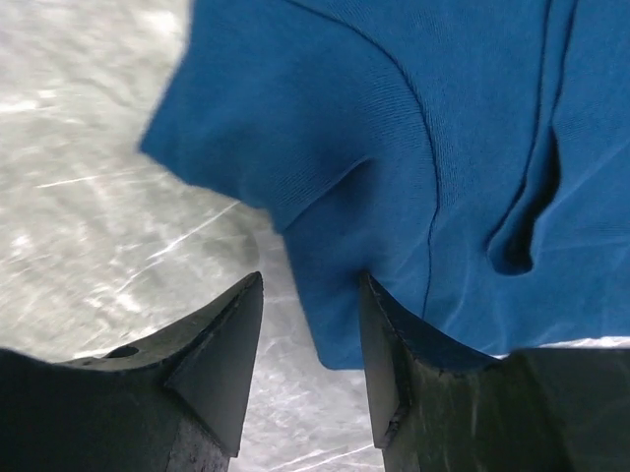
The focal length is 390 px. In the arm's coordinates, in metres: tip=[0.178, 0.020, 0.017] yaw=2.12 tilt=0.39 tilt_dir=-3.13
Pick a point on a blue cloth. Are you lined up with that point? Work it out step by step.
Blue cloth: pixel (436, 147)
Spot straight below the gripper: (306, 275)
Error right in the image ≈ 0.047 m
Error up in the image ≈ 0.048 m
Image right, in the arm's axes = (cos(yaw), sin(yaw)) = (cos(2.12), sin(2.12)) = (-0.522, 0.853)
Image up, in the arm's axes = (-sin(yaw), cos(yaw)) = (-0.853, -0.522)
Move = error right × image right + error up × image up = 0.047 × (-0.522, 0.853) + 0.048 × (-0.853, -0.522) = (-0.065, 0.015) m
Goal = tip + move = (0.178, 0.020) + (-0.065, 0.015) = (0.113, 0.035) m
Distance to move = √((-0.065)² + 0.015²) = 0.067 m
Lined up (within 0.02 m)? 0.067 ≥ 0.02, so no
